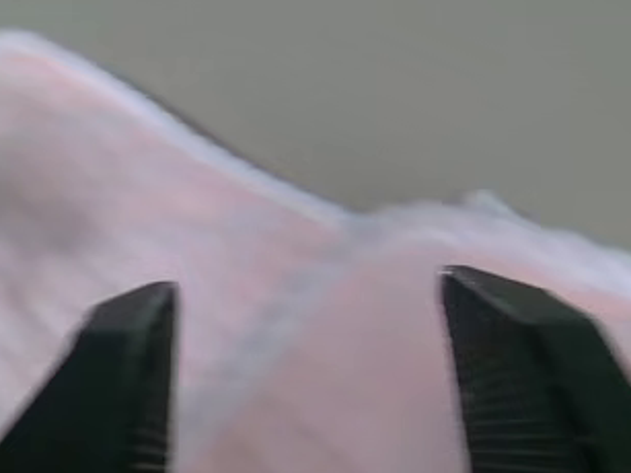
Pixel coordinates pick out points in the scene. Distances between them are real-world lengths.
### How much is the distance from the spot at pixel (x=225, y=184) to the spot at pixel (x=27, y=223)?
6.9 centimeters

### How far into the scene is the spot at pixel (x=42, y=397), counting from the camera?
6.9 centimeters

### What distance separates the spot at pixel (x=260, y=251) from the spot at pixel (x=294, y=171)?
3.9 centimeters

### Tell which is farther away: the spot at pixel (x=225, y=184) or the spot at pixel (x=101, y=114).
the spot at pixel (x=101, y=114)

### What's nearer the camera in this picture, the spot at pixel (x=27, y=223) or the spot at pixel (x=484, y=315)?
the spot at pixel (x=484, y=315)

### How far from the camera would you say the spot at pixel (x=260, y=251) is?
23.8 centimeters

